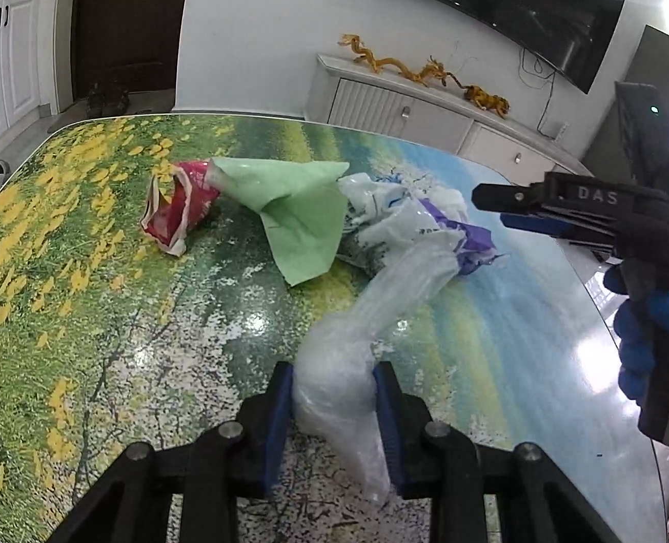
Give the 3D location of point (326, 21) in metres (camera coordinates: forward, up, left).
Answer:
(0.983, 1.021, 0.033)

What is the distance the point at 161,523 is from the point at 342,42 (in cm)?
127.5

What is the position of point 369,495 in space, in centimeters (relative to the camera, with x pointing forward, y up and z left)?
(9.9, -8.6, -1.4)

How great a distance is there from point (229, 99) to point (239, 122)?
45.61 inches

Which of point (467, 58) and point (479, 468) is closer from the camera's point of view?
point (479, 468)

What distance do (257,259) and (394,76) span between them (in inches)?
47.83

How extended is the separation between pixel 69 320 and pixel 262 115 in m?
1.394

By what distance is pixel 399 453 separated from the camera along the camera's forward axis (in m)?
0.071

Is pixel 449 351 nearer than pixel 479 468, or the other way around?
pixel 479 468

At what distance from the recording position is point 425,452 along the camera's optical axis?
0.070 metres

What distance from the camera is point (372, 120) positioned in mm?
1073

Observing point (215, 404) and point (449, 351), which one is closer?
point (215, 404)

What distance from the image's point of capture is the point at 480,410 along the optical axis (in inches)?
5.45

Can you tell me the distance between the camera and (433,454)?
0.069m

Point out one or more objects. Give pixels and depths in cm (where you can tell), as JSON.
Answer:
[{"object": "red wrapper", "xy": [175, 209], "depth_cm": 15.3}, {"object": "green sheet", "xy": [298, 209], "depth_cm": 16.1}, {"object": "printed white bag", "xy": [390, 214], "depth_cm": 15.6}, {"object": "landscape-printed table", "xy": [57, 301]}, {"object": "purple wrapper", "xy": [472, 245]}, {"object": "clear plastic bag", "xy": [339, 373]}]

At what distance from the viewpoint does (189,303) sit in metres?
0.142

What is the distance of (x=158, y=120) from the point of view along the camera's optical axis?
26.6 cm

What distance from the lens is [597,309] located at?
237 millimetres
